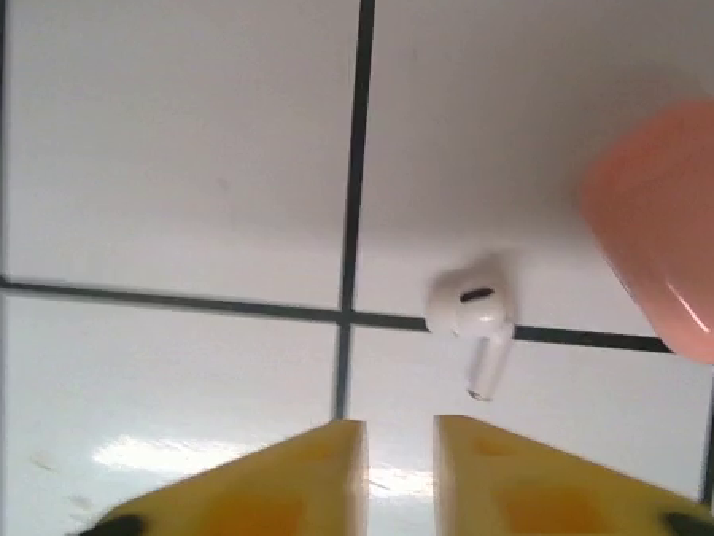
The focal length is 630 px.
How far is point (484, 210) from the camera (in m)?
0.164
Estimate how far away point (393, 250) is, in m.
0.166
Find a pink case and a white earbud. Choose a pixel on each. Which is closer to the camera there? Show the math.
Pink case: at (710, 228), depth ≈ 14.0 cm
White earbud: at (473, 312), depth ≈ 16.1 cm
Compare the depths: 14.0 < 16.1
Answer: pink case
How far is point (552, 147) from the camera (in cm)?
16.1
